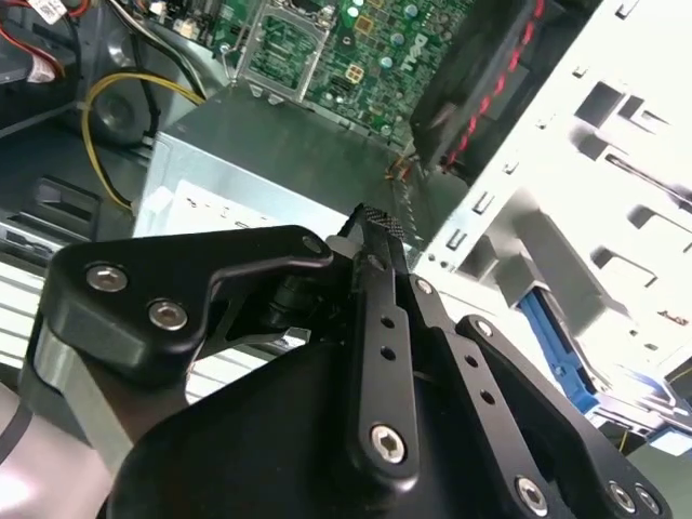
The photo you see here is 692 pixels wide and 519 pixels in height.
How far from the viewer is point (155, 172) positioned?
0.684 ft

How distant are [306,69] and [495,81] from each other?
0.560ft

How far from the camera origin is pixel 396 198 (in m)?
0.266

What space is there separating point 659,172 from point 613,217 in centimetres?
4.8

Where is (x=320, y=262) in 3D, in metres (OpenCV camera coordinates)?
(-0.006, 0.001, 0.111)

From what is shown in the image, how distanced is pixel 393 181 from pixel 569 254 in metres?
0.146

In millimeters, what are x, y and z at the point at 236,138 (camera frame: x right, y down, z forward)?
(-58, -64, 229)

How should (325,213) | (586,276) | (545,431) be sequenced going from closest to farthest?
(545,431) → (325,213) → (586,276)

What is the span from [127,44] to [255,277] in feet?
1.003

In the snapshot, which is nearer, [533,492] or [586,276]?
[533,492]

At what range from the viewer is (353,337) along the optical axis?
86 mm

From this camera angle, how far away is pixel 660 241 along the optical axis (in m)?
0.381

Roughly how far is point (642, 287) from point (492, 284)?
0.452 feet

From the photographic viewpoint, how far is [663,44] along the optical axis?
1.016ft

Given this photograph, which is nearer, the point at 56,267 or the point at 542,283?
the point at 56,267

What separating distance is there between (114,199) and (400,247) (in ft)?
0.774

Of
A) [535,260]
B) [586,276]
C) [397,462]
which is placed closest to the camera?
[397,462]

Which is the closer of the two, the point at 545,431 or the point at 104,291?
the point at 104,291

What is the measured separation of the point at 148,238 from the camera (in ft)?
0.285

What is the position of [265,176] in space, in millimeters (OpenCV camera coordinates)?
(-39, -40, 211)

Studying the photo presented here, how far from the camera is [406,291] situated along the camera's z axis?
0.122 metres

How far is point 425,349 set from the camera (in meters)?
0.103

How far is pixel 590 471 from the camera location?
0.081m
